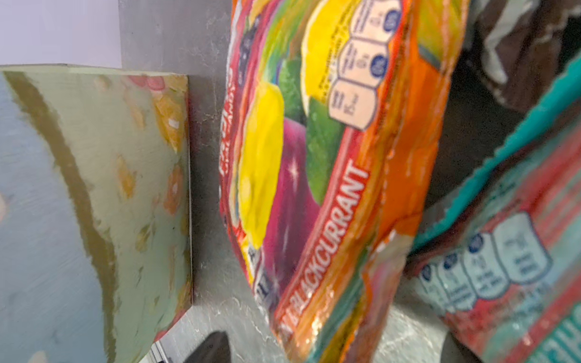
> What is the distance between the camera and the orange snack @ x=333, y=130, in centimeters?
7 centimeters, roughly.
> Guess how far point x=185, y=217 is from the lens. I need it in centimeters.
Point x=185, y=217 sits about 28 centimeters away.
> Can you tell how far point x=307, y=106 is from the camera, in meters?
Somewhere near 0.08 meters.
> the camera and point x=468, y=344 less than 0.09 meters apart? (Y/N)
Y.
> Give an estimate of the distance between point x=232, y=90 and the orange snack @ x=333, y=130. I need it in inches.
Just about 3 inches.
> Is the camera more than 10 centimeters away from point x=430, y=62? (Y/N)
N.
